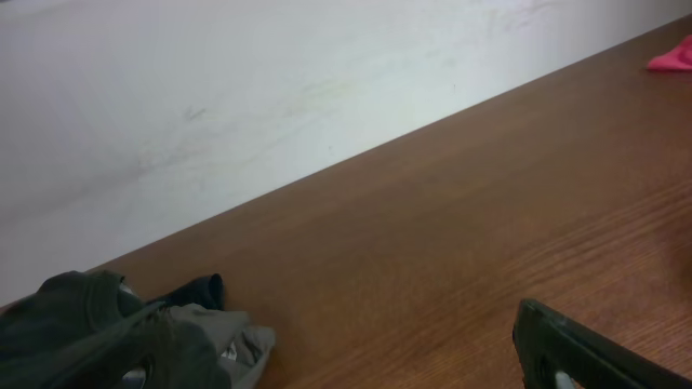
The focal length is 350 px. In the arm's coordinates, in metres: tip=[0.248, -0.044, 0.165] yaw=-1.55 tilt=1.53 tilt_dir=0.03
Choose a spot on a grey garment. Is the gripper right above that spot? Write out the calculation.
Grey garment: pixel (243, 341)
Where the gripper would land: below the image
Offset right in the image ≈ -0.139 m
Offset up in the image ≈ 0.139 m
Image right, in the arm's axes = (cos(yaw), sin(yaw)) = (cos(-1.55), sin(-1.55)) = (0.021, -1.000)
Image up, in the arm's axes = (-sin(yaw), cos(yaw)) = (1.000, 0.021)
Move = offset right × image right + offset up × image up = -0.139 × (0.021, -1.000) + 0.139 × (1.000, 0.021) = (0.136, 0.142) m
New position = tip + move = (0.248, -0.044) + (0.136, 0.142) = (0.384, 0.098) m
Length of the move = √(0.136² + 0.142²) = 0.197 m
Lined up (within 0.02 m)? 0.197 ≥ 0.02, so no
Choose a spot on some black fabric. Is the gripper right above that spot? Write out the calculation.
Black fabric: pixel (200, 292)
Where the gripper would land: below the image
Offset right in the image ≈ -0.222 m
Offset up in the image ≈ 0.231 m
Image right, in the arm's axes = (cos(yaw), sin(yaw)) = (cos(-1.55), sin(-1.55)) = (0.021, -1.000)
Image up, in the arm's axes = (-sin(yaw), cos(yaw)) = (1.000, 0.021)
Move = offset right × image right + offset up × image up = -0.222 × (0.021, -1.000) + 0.231 × (1.000, 0.021) = (0.226, 0.227) m
New position = tip + move = (0.248, -0.044) + (0.226, 0.227) = (0.474, 0.183) m
Length of the move = √(0.226² + 0.227²) = 0.320 m
Lined up (within 0.02 m)? 0.320 ≥ 0.02, so no
